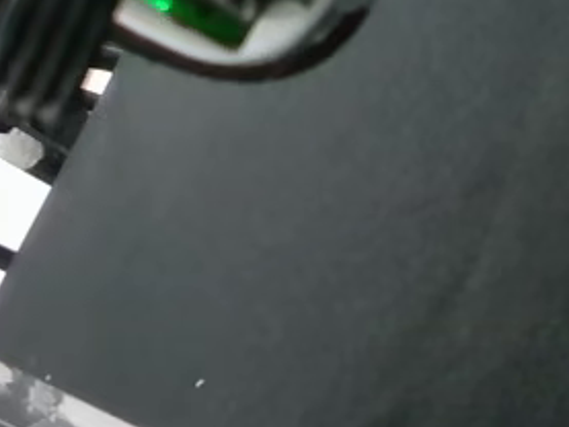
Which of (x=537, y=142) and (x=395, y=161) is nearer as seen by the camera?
(x=537, y=142)

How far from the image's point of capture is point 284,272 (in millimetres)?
264

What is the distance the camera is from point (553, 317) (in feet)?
0.519

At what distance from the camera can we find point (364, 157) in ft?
0.847

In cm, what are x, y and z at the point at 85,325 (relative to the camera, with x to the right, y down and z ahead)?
(-6.4, 3.6, 40.7)

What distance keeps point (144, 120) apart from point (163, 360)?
0.235 metres

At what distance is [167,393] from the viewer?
0.943ft

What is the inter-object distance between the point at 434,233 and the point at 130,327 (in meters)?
0.164

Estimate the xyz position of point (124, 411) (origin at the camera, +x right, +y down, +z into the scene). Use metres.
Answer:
(-0.040, 0.049, 0.312)

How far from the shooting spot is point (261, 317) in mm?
260

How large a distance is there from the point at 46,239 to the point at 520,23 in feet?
1.288

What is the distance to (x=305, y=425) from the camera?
0.209 m

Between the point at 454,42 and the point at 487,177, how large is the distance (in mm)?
57

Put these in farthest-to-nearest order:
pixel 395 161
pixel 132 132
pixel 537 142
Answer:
1. pixel 132 132
2. pixel 395 161
3. pixel 537 142

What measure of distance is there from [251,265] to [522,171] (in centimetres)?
10.8

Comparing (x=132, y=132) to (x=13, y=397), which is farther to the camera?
(x=132, y=132)

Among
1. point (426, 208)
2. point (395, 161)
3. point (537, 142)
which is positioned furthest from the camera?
point (395, 161)

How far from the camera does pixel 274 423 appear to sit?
0.221 metres

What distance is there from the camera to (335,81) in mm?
308

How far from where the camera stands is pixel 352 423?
0.193 metres

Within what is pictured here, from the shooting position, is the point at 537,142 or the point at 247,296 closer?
the point at 537,142

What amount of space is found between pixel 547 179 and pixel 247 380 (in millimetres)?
87

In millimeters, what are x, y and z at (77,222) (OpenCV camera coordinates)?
(-87, 4, 535)
